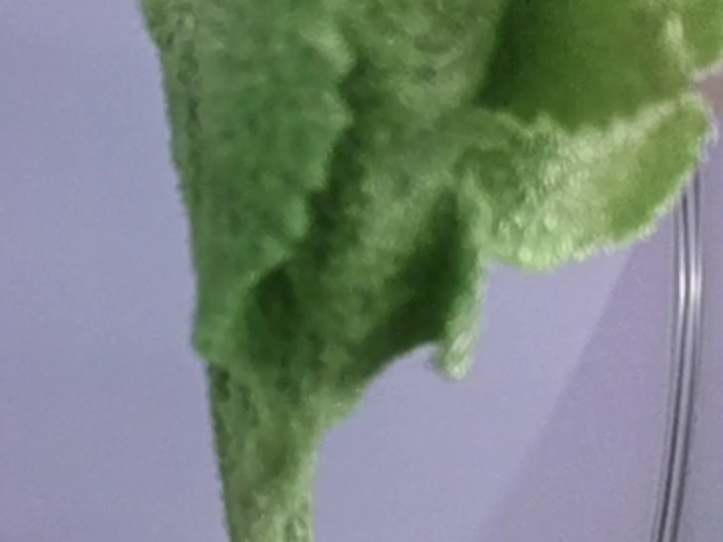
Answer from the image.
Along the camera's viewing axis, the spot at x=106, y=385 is 19.4 in out.
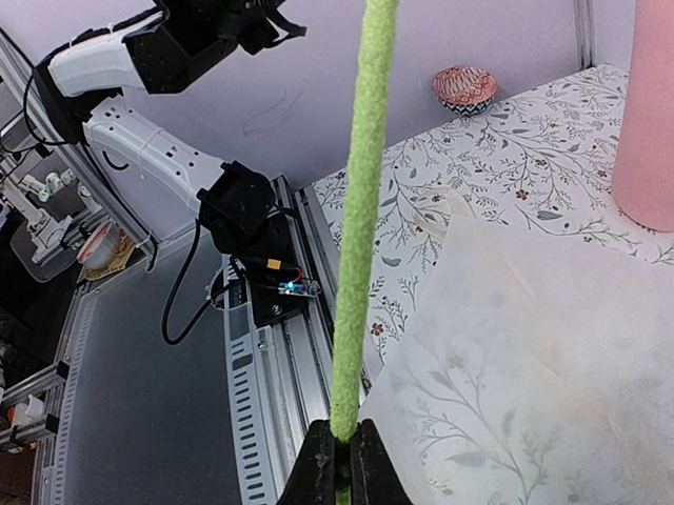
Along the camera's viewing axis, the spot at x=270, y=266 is 16.2 in out.
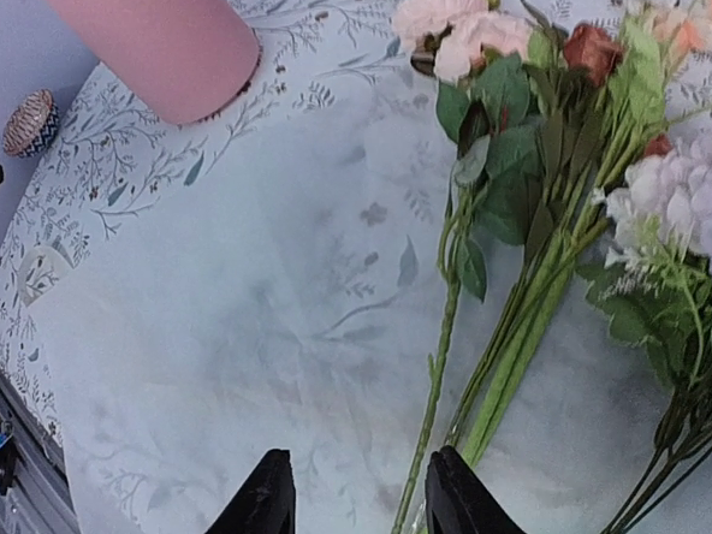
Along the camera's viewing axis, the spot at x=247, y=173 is 11.9 in out.
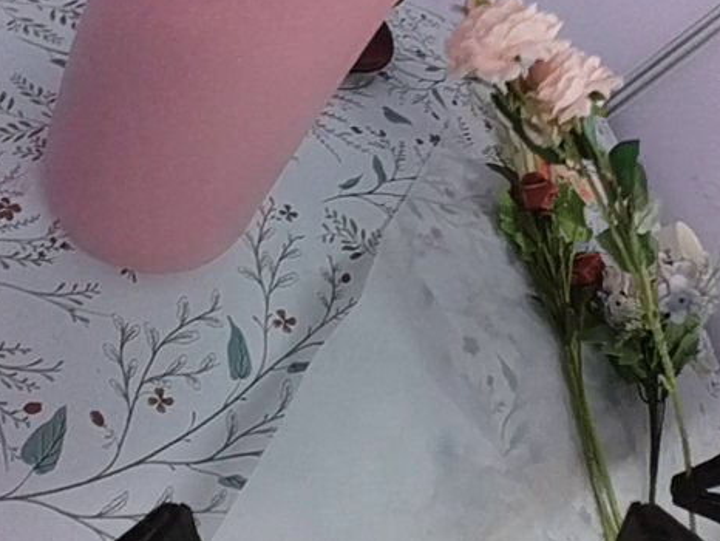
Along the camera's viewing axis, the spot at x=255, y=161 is 8.2 in out.
